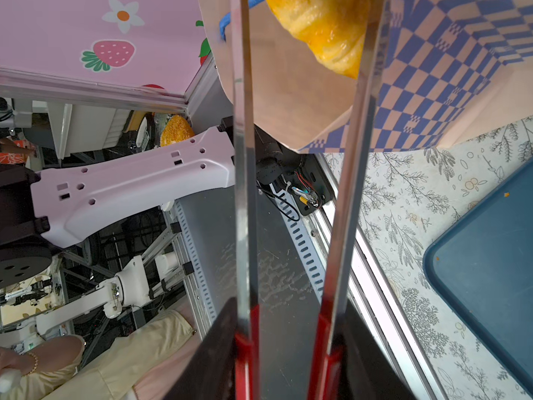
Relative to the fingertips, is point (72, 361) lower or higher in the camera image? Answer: lower
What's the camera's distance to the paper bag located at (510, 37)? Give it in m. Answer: roughly 0.149 m
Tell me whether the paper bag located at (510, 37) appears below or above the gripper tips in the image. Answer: above
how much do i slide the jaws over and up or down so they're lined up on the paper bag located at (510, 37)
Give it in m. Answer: right: 0.135 m, up: 0.089 m
